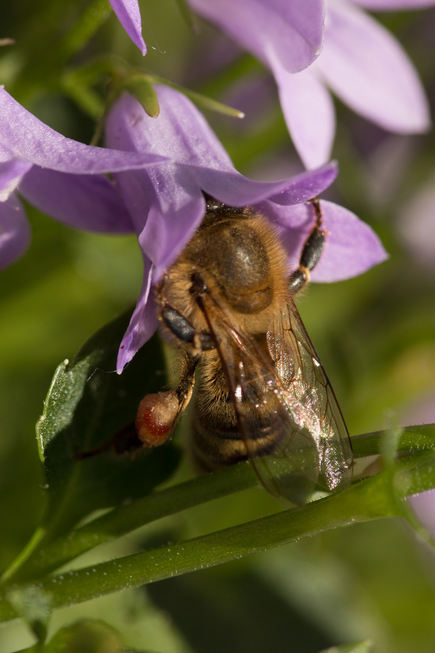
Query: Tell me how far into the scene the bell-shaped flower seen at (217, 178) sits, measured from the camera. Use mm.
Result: I'd estimate 42 mm.
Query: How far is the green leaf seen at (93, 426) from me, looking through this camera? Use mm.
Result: That's 43 mm.
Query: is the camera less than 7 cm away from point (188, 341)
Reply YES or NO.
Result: YES.
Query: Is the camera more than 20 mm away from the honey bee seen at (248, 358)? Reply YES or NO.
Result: YES.
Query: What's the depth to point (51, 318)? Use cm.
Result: 5.8 cm from the camera.
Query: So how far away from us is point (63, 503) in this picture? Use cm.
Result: The depth is 4.2 cm.
